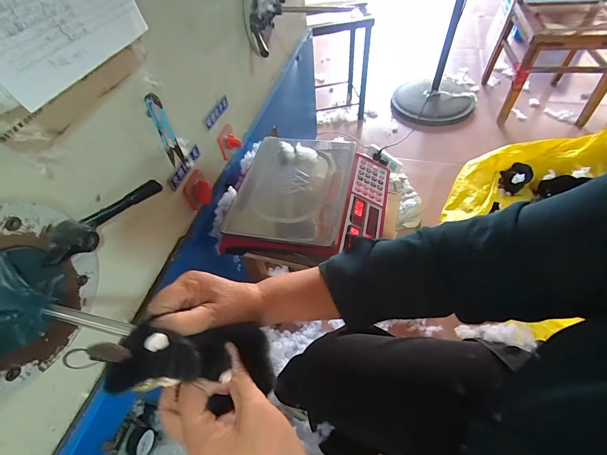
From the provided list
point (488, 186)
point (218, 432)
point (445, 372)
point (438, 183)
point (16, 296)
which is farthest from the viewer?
point (438, 183)

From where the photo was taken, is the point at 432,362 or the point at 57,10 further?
the point at 432,362

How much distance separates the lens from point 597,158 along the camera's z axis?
1373 mm

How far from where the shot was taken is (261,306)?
0.323m

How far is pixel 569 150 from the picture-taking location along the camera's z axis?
1403 mm

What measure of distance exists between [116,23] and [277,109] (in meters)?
1.396

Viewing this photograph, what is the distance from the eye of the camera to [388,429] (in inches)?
16.82

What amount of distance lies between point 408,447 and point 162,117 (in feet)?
1.852

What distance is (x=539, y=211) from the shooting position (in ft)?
0.862

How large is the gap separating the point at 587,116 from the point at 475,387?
1.791 meters

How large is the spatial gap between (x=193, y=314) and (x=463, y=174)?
1.204 metres

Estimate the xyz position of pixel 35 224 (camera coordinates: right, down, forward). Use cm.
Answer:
(-27.4, -0.3, 33.0)

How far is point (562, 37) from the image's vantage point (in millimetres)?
1341

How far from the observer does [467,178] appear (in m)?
1.212

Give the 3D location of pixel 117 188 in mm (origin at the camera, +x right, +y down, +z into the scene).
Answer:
(-255, -54, 443)

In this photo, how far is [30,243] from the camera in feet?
1.080

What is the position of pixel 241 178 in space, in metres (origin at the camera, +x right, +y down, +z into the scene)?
(-0.141, -0.110, 0.734)

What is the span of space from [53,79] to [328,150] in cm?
53.1

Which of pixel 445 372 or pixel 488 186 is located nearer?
pixel 445 372

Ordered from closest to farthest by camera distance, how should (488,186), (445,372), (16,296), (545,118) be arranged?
(16,296), (445,372), (488,186), (545,118)

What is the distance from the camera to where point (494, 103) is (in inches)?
68.57

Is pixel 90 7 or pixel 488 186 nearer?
pixel 90 7

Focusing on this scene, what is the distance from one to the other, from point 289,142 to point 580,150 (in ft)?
4.574
